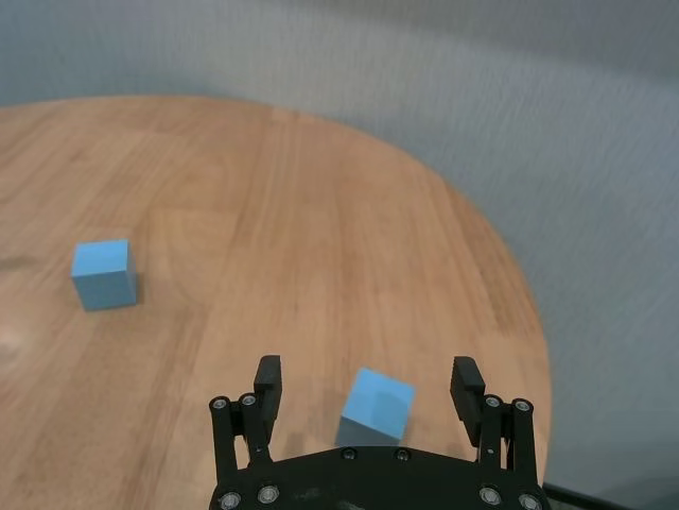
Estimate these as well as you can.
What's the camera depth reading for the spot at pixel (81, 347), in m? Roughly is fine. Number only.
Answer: 0.24
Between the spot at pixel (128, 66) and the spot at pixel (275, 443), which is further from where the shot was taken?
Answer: spot at pixel (128, 66)
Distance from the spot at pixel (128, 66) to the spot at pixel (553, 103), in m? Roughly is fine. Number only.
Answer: 0.53
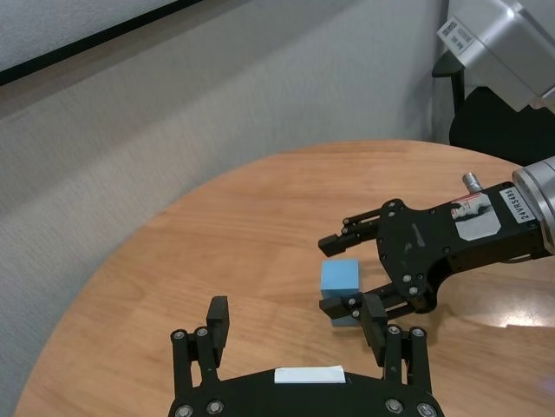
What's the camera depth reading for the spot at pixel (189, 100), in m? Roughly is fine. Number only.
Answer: 0.53
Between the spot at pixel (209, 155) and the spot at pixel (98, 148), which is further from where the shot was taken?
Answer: spot at pixel (209, 155)
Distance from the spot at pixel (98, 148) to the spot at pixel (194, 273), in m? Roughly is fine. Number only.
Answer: 0.21
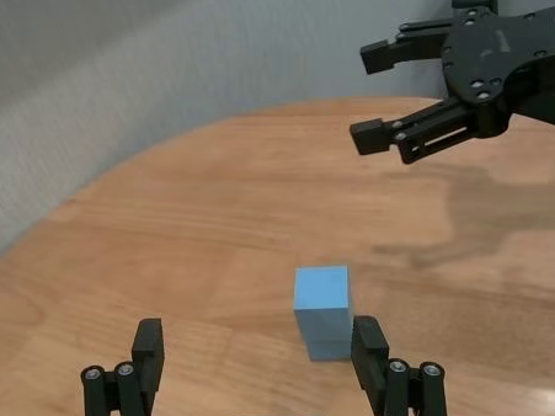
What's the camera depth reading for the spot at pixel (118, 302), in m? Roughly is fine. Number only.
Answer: 0.38
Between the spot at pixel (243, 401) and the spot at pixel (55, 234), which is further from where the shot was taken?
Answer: spot at pixel (55, 234)
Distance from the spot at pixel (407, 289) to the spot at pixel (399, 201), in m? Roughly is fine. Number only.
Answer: 0.09
